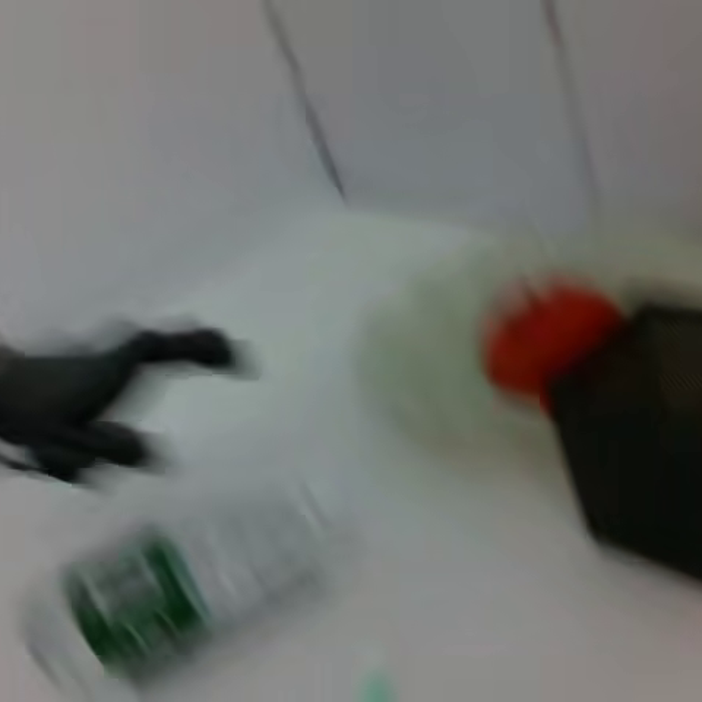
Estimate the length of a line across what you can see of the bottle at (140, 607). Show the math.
Real size ≈ 18.5 cm
Edge pixels: (46, 671), (315, 492)
Apparent size = √((315 − 46)² + (671 − 492)²) = 323 px
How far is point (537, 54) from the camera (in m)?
0.64
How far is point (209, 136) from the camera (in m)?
0.95
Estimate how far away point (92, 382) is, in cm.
43.1
